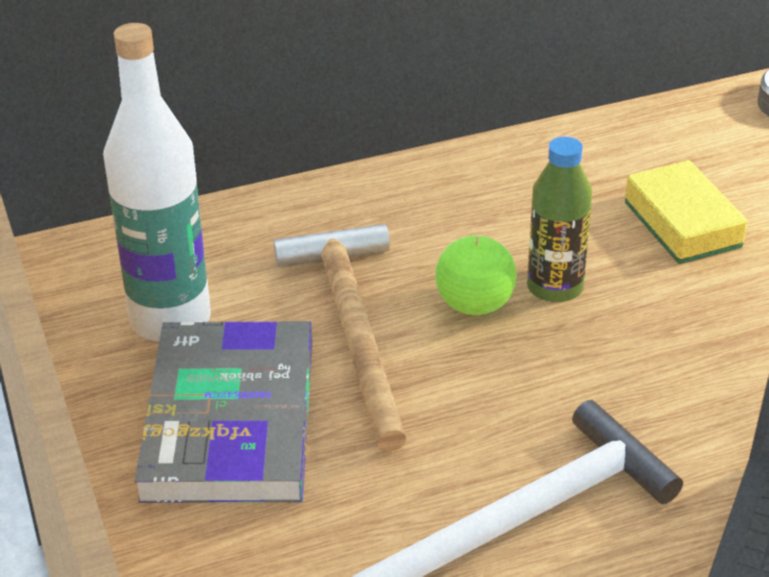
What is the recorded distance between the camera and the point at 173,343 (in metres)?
1.369

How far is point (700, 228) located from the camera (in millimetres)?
1477

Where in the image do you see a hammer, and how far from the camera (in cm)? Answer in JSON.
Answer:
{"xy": [541, 495], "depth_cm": 122.7}

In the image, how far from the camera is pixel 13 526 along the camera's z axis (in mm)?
2106

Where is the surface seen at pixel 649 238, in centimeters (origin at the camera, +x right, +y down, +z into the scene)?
(26.2, -4.9, 152.1)

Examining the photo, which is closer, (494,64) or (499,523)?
(499,523)

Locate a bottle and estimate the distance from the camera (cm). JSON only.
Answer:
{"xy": [154, 197], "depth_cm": 130.8}

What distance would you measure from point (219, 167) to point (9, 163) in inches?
9.67

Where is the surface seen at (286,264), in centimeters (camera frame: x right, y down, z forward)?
(-9.4, -2.3, 148.7)

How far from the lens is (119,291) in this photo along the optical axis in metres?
1.467

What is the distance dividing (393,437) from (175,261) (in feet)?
0.826

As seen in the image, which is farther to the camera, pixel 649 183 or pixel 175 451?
pixel 649 183

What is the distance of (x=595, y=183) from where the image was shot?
1595mm

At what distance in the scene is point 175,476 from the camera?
124.4 centimetres

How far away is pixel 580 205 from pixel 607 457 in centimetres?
24.5

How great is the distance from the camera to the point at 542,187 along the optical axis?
1383mm

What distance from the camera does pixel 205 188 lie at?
1821 millimetres

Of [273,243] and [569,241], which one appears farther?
[273,243]

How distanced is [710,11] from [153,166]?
3.009 ft
